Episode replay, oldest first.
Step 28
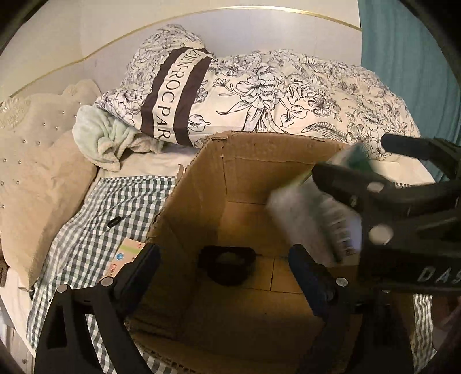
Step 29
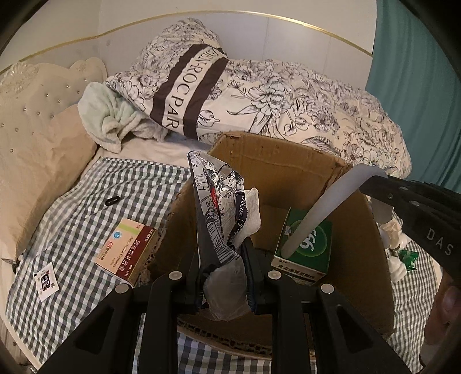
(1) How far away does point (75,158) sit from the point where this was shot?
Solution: 36.4 centimeters.
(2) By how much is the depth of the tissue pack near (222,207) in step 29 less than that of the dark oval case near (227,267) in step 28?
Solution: 11.8 centimeters.
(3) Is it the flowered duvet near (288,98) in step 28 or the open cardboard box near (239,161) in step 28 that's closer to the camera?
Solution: The open cardboard box.
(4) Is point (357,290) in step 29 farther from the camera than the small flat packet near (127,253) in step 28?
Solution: No.
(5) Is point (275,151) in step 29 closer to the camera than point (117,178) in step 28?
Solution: Yes.
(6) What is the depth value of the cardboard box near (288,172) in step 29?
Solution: 29.3 centimeters.
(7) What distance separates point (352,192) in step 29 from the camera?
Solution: 11.3 centimeters.
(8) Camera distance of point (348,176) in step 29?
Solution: 11.6 centimeters.
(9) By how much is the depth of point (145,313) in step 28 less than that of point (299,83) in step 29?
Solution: 33.5 centimeters.
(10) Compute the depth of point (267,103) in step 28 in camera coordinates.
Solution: 36.0 centimeters.
